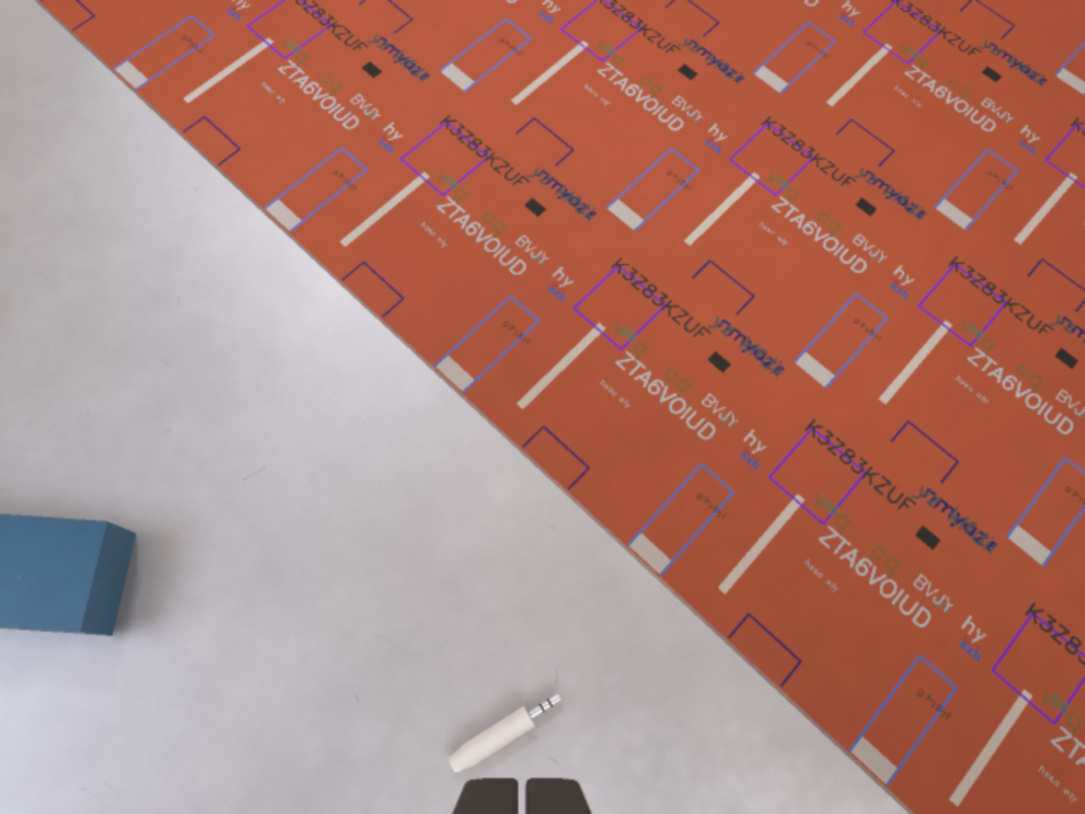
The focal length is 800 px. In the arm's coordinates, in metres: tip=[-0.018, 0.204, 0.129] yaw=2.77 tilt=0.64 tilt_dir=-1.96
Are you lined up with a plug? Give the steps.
Plug: pixel (499, 734)
Spot straight below the gripper: (512, 719)
Offset right in the image ≈ -0.005 m
Offset up in the image ≈ -0.005 m
Image right, in the arm's axes = (cos(yaw), sin(yaw)) = (cos(2.77), sin(2.77)) = (-0.932, 0.363)
Image up, in the arm's axes = (-sin(yaw), cos(yaw)) = (-0.363, -0.932)
Move = offset right × image right + offset up × image up = -0.005 × (-0.932, 0.363) + (-0.005) × (-0.363, -0.932) = (0.006, 0.003) m
Goal = tip + move = (-0.018, 0.204) + (0.006, 0.003) = (-0.012, 0.207) m
Length of the move = √(0.006² + 0.003²) = 0.007 m
Lined up (within 0.02 m)? 0.007 < 0.02, so yes
